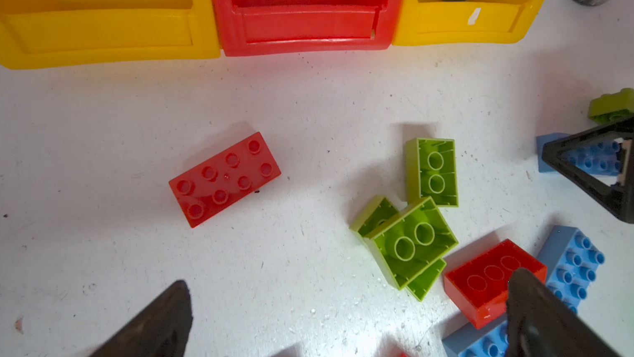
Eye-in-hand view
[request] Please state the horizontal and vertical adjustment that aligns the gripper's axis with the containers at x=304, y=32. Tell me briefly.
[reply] Move 0.012 m left and 0.063 m up.
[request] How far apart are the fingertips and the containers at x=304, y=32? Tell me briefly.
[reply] 0.153 m away.
